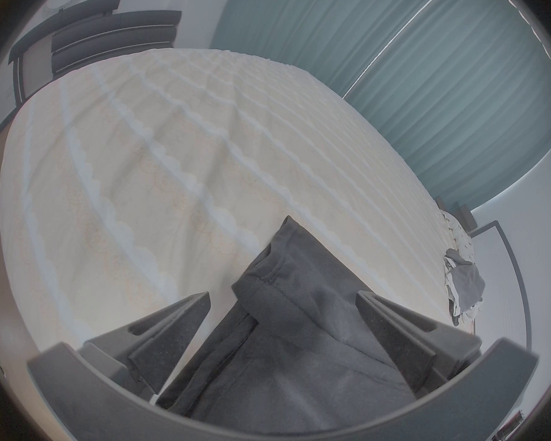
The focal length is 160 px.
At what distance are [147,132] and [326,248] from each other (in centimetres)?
24.7

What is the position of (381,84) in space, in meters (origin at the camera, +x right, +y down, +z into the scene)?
(0.834, -1.078, 0.851)

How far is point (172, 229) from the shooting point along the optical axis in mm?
115

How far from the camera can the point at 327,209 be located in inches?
8.54

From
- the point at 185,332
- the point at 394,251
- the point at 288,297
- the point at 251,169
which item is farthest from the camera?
the point at 394,251

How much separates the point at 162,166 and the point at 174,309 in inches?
5.26

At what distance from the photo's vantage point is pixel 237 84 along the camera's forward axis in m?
0.28

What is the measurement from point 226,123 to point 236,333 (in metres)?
0.24

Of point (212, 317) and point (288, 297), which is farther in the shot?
point (288, 297)

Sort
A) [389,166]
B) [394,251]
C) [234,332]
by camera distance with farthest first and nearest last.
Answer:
[389,166] → [394,251] → [234,332]

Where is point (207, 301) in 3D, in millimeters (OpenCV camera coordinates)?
(-43, 51, 90)

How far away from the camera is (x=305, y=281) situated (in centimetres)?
14.4

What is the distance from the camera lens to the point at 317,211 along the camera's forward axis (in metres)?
0.21

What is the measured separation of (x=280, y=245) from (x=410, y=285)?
29.4 cm

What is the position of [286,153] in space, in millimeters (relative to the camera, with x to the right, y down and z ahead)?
(17, -103, 233)

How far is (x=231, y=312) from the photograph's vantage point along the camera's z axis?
110 millimetres

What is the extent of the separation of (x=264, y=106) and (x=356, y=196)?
252 mm

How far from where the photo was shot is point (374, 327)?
6.6cm

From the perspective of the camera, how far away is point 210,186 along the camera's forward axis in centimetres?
15.0

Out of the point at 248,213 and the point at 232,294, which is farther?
the point at 248,213

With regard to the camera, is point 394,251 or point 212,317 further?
point 394,251

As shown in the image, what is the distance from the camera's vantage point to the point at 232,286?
0.397ft

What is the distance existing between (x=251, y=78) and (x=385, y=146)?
79.2 cm
